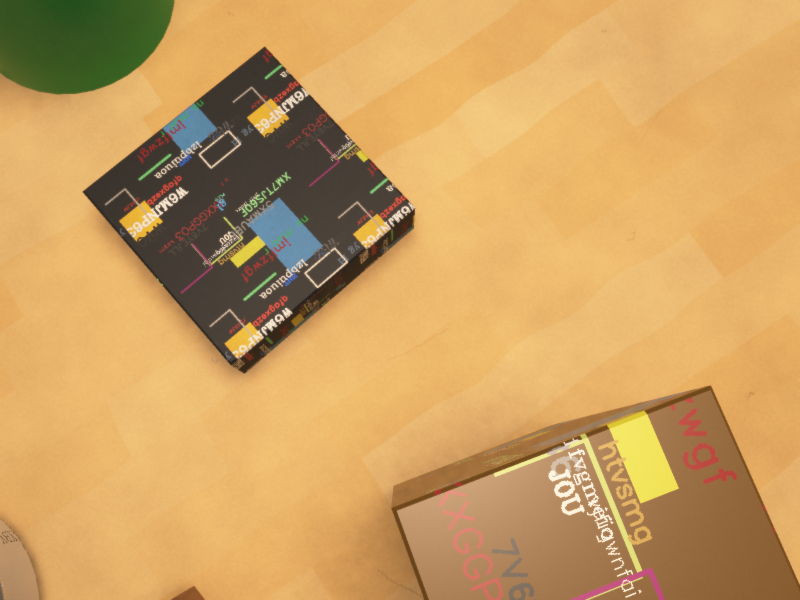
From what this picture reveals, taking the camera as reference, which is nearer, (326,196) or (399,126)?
(326,196)

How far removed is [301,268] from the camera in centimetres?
29.4

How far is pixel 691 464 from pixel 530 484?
0.098 ft

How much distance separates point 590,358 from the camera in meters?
0.317

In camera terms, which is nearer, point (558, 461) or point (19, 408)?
point (558, 461)

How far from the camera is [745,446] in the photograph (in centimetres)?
31.0

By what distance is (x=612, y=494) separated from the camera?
5.92 inches

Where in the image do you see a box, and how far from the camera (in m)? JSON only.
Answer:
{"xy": [252, 209], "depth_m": 0.298}

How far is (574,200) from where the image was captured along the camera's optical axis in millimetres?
329

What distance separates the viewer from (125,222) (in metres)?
0.297

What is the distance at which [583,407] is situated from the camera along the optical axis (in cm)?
31.3

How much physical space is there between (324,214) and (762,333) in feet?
0.568

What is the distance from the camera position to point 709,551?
14.9cm

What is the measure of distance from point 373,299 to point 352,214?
39 mm

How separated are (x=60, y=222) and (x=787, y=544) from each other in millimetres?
301

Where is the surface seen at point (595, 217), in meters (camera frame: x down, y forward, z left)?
(-0.033, 0.328, -0.077)

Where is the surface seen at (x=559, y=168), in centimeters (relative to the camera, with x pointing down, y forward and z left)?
(-5.3, 33.1, -6.4)

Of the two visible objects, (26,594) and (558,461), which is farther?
(26,594)
